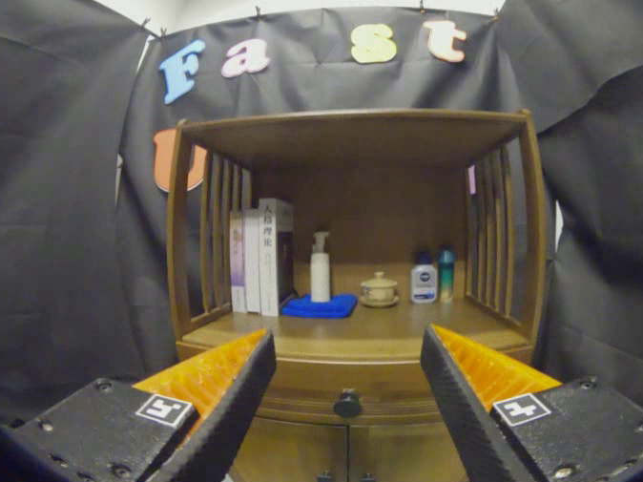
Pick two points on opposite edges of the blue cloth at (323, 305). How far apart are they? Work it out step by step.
Physical size ≈ 14.8 cm
Opposite edges: (282, 307), (354, 305)
Apparent size = sqrt((354 - 282)^2 + (307 - 305)^2) = 72 px
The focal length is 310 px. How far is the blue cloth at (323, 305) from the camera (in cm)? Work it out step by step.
Distance = focal length * physical size / apparent size = 310 * 14.8 / 72 = 63.7 cm
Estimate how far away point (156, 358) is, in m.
0.921
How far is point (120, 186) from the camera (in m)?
0.974
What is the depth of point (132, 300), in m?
0.931
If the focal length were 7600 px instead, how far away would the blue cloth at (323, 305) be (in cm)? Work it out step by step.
Distance = focal length * physical size / apparent size = 7600 * 14.8 / 72 = 1562.2 cm
